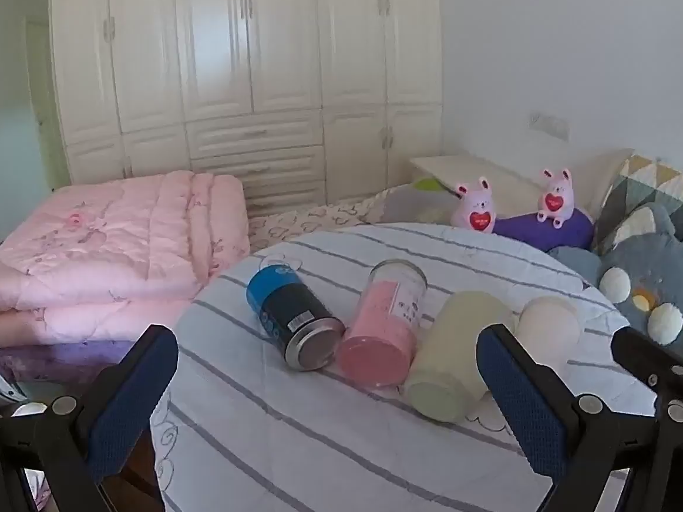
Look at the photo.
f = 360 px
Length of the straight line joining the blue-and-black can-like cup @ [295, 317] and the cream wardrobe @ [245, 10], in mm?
~1926 mm
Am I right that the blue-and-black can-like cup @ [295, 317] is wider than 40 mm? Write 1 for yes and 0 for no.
1
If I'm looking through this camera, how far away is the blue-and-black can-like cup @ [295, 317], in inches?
It's roughly 12.5 in from the lens.
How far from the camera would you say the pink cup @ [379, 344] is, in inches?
I'd estimate 11.1 in.
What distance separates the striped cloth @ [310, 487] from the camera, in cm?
Looks like 21.1 cm.
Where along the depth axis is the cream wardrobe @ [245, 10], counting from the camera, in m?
Roughly 1.718 m.
